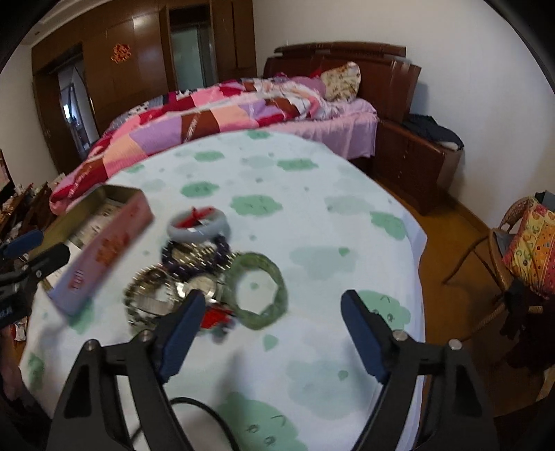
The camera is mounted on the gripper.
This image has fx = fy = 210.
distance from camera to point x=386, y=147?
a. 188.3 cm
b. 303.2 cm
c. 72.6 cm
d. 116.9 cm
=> d
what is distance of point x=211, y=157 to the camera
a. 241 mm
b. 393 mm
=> b
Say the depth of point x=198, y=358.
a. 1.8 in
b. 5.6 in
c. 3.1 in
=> b
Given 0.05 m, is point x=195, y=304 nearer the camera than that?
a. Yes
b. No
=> b
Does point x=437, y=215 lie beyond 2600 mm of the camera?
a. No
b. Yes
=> a
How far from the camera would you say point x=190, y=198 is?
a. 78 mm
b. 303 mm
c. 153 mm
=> b
